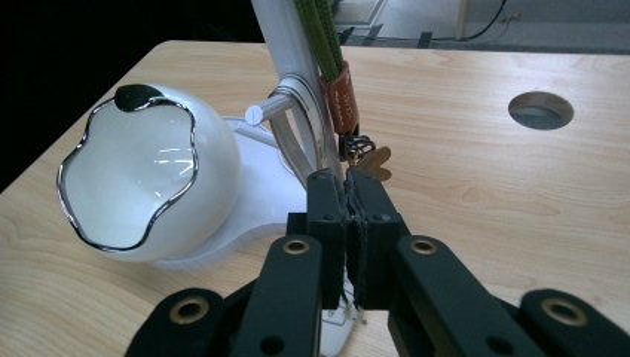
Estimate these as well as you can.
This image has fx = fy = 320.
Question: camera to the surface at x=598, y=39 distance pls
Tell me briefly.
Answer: The camera sees the surface at x=598, y=39 at a depth of 122.7 cm.

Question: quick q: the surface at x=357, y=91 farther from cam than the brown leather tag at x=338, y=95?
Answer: yep

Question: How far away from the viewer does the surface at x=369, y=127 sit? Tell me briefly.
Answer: Relative to the camera, the surface at x=369, y=127 sits at a depth of 32.0 cm.

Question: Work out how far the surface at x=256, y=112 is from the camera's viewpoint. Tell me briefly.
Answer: The distance from the camera to the surface at x=256, y=112 is 10.9 cm.

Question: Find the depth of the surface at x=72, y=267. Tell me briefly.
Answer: The surface at x=72, y=267 sits 29.9 cm from the camera.

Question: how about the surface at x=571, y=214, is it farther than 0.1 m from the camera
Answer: yep

